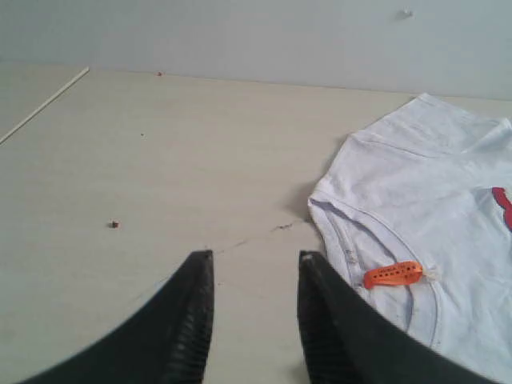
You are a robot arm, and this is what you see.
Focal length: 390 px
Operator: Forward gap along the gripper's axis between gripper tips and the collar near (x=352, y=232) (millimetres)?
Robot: 234 mm
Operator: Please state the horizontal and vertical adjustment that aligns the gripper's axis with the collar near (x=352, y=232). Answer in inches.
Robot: 3.6 in right, 4.4 in down
